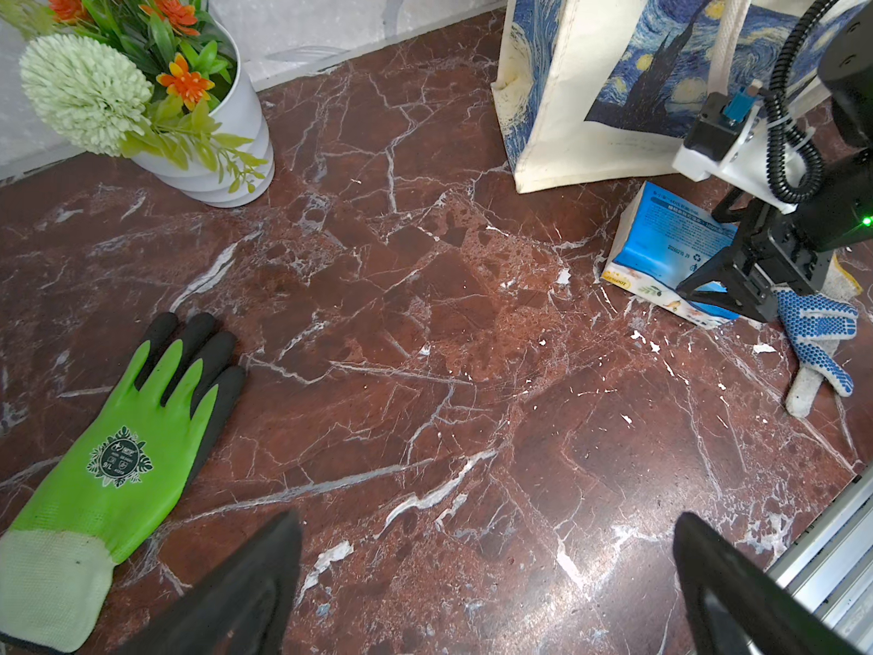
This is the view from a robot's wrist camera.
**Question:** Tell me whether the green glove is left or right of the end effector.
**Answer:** left

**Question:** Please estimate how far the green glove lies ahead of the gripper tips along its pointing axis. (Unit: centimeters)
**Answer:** approximately 13.8 centimetres

